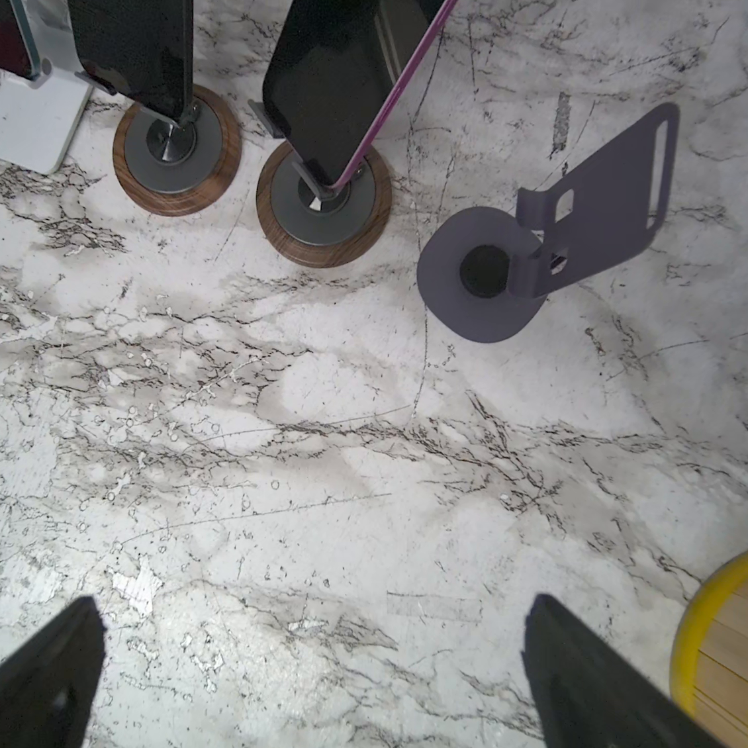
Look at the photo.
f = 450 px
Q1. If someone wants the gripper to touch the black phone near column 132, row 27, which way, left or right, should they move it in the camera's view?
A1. Left

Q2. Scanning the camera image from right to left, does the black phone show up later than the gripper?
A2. Yes

